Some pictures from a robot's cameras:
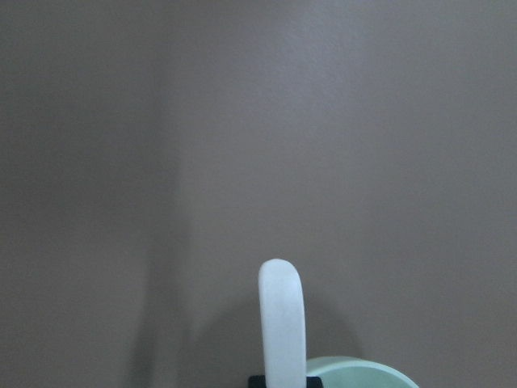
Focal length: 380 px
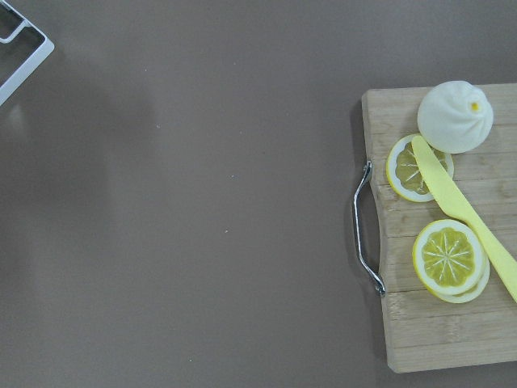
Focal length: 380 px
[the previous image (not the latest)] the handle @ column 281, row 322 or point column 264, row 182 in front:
The handle @ column 281, row 322.
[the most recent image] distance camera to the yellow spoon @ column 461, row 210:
31.0 cm.
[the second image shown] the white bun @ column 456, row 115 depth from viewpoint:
29.1 cm.
